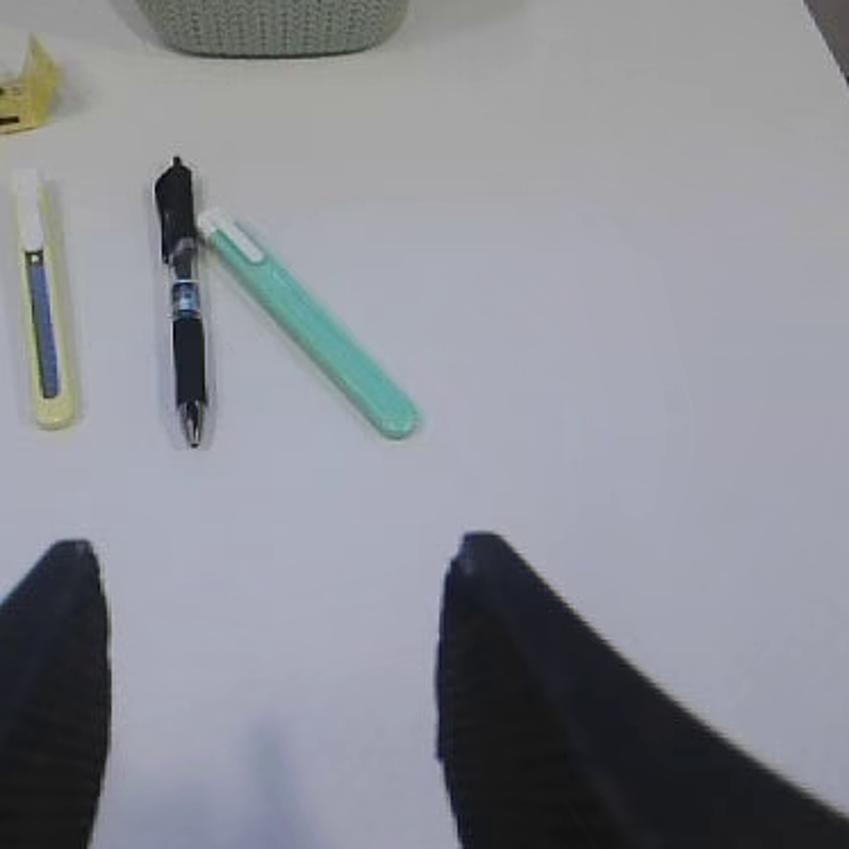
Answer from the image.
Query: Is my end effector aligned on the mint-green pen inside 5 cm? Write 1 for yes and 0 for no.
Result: 0
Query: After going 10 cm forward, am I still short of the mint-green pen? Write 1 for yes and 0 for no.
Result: 1
